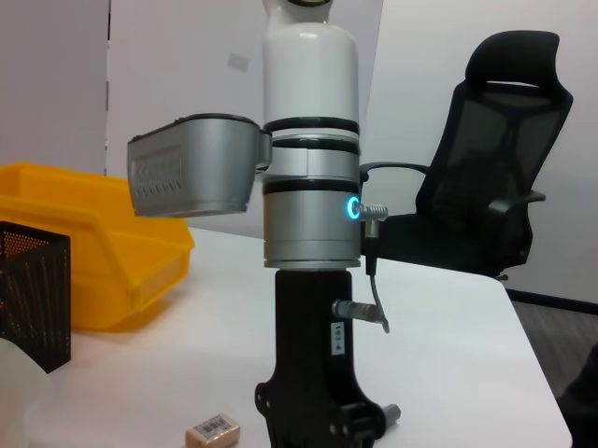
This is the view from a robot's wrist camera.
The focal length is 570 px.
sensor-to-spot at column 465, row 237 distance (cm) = 219
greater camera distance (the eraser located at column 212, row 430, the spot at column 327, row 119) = eraser located at column 212, row 430
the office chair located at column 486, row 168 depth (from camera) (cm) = 224
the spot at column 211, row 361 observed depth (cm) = 51
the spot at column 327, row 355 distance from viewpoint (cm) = 30
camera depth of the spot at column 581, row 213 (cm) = 266
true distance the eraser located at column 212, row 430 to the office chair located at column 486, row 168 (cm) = 205
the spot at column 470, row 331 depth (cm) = 63
